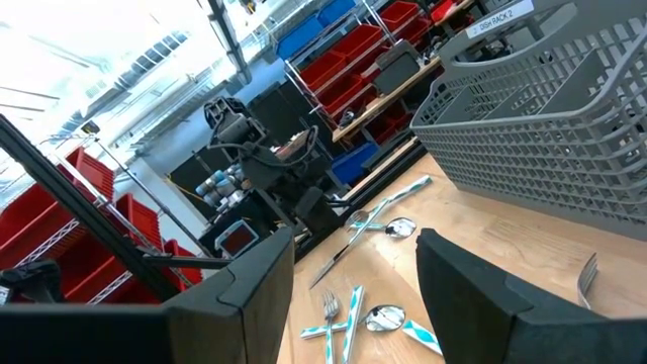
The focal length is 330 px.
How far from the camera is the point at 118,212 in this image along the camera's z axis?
1.54 meters

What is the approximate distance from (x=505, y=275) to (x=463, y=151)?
375 millimetres

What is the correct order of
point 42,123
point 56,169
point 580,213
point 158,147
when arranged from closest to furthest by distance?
1. point 580,213
2. point 56,169
3. point 42,123
4. point 158,147

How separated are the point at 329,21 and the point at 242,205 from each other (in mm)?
2259

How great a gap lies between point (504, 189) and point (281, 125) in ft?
13.78

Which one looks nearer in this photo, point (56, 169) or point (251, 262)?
point (251, 262)

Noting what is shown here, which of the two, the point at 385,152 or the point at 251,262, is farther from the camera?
the point at 385,152

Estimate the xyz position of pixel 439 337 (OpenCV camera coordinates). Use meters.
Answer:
(0.031, 0.041, 0.088)

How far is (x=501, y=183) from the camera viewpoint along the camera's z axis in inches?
15.73

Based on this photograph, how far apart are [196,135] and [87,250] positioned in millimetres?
3471

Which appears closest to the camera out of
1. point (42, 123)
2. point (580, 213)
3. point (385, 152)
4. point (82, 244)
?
point (580, 213)

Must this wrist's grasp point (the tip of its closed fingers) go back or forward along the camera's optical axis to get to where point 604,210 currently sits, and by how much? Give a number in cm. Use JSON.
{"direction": "forward", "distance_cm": 16.3}

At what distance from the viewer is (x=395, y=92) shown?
3.12m

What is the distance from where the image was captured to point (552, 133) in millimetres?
260

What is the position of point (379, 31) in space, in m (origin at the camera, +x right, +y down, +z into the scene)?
(0.609, -1.716, 3.680)

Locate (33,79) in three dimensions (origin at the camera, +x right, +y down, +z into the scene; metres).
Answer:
(-3.031, -1.090, 3.379)

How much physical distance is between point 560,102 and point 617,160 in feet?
0.25

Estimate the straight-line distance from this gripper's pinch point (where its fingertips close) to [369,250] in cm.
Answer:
48.0

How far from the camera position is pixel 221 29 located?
3429 millimetres

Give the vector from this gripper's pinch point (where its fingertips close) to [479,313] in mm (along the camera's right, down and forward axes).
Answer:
(23, 9, -39)

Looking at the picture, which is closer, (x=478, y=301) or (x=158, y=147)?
(x=478, y=301)

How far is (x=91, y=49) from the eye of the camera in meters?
3.51

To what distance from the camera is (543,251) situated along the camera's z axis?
32.0 centimetres

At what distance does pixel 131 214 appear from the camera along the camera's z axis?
1.65 meters

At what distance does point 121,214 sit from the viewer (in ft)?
5.18

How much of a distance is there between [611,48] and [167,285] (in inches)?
32.25

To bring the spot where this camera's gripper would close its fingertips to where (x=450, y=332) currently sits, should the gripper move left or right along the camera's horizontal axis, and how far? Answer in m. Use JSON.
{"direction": "right", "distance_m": 0.021}
